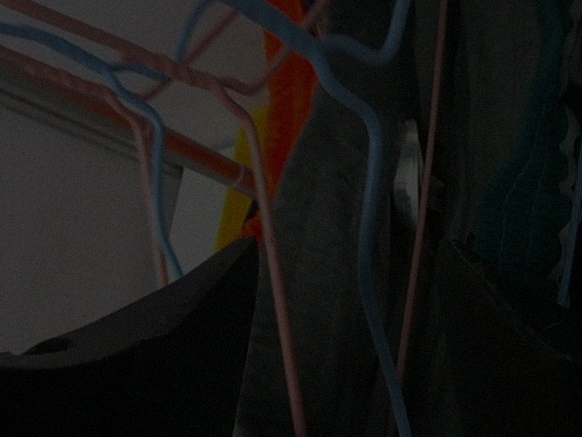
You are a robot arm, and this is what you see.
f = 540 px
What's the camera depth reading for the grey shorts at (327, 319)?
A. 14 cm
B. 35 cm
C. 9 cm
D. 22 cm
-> D
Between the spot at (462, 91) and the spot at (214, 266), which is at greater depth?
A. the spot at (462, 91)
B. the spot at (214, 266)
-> A
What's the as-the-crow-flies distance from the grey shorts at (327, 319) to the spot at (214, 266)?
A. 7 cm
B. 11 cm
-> B
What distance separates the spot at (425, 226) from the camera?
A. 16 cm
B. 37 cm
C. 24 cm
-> C
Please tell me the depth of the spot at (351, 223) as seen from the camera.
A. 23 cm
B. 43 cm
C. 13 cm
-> A
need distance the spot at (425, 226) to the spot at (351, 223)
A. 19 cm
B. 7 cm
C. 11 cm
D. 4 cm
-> D
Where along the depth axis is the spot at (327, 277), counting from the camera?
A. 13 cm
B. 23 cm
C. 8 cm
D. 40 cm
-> B
